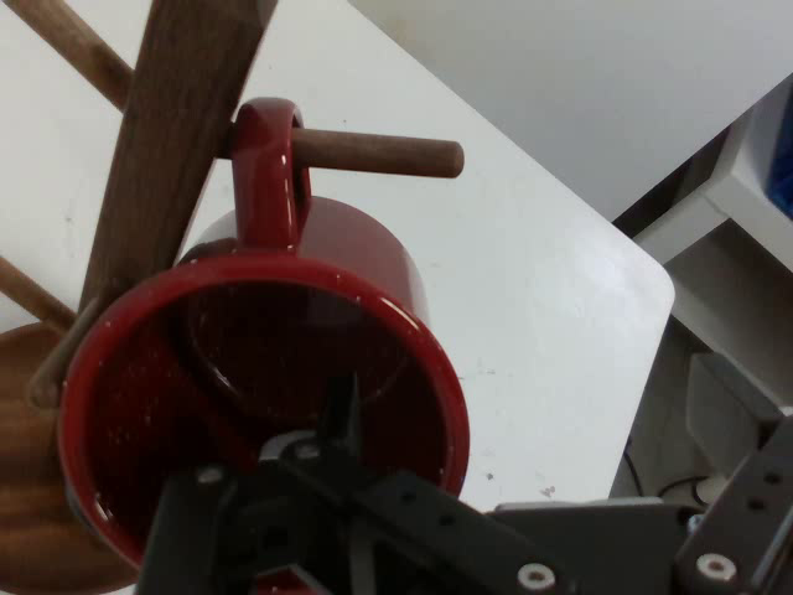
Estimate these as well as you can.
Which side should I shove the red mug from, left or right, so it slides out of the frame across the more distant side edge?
left
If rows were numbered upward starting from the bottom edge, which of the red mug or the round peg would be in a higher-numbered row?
the round peg
